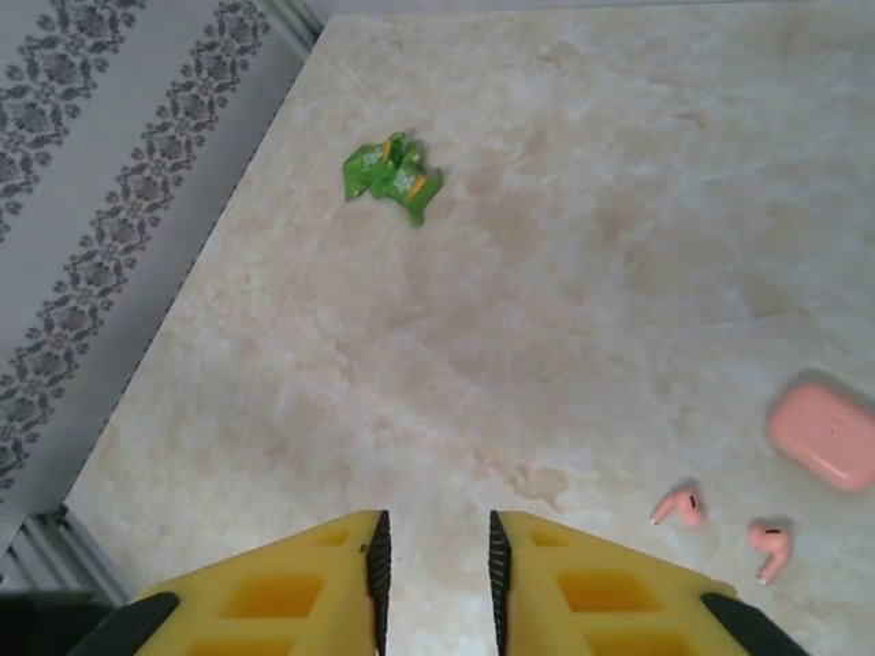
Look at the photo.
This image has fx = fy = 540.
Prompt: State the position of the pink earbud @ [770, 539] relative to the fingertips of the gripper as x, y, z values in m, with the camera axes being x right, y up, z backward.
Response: 0.188, -0.081, -0.209

